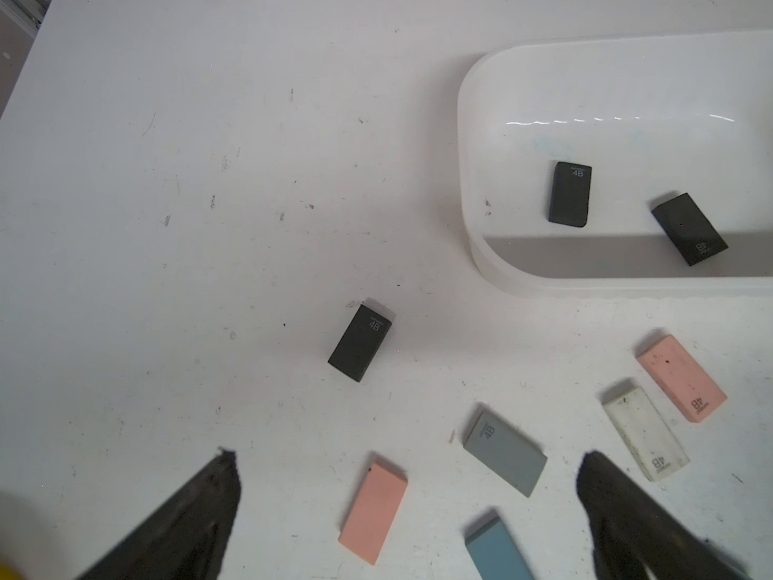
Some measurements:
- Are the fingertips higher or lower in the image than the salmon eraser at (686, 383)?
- lower
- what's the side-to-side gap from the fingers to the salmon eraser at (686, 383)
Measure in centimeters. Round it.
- right 18 centimeters
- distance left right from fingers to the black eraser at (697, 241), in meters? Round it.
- right 0.20 meters
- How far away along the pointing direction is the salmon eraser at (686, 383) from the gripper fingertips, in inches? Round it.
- 4 inches
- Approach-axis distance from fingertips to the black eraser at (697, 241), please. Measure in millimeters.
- 162 millimeters
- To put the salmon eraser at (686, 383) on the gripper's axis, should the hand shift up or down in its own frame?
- down
